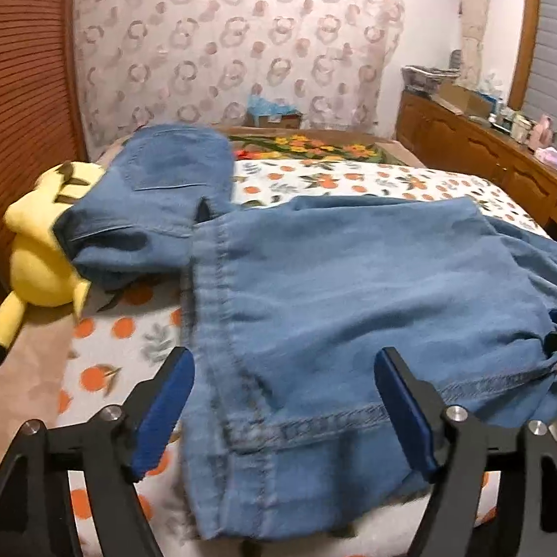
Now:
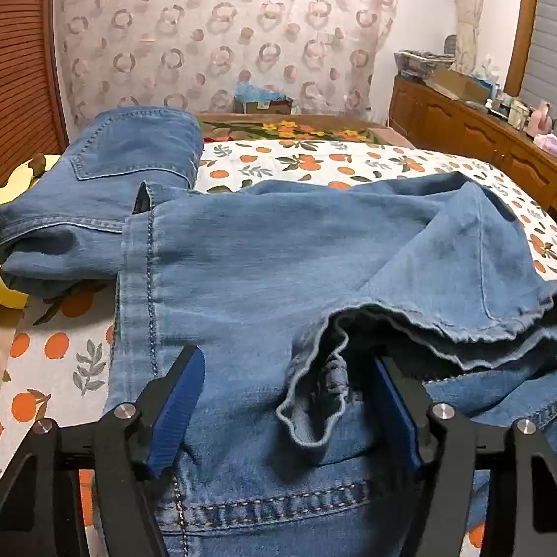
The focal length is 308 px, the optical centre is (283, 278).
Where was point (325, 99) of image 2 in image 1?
[334, 113]
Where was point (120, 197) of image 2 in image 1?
[178, 207]
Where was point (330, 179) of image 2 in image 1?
[346, 196]
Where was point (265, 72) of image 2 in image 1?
[276, 85]
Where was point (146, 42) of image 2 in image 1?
[160, 53]
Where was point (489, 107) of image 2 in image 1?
[492, 121]
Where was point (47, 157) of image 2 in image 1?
[74, 165]
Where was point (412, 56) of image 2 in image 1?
[418, 71]
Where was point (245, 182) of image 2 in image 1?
[275, 197]
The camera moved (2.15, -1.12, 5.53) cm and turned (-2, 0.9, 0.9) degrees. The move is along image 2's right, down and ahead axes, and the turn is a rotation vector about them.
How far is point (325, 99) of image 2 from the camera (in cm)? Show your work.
In image 1: (334, 113)
Lens distortion: too large to triangulate
Depth ≈ 183.9 cm
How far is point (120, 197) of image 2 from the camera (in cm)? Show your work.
In image 1: (178, 207)
Lens distortion: too large to triangulate
Depth ≈ 19.5 cm
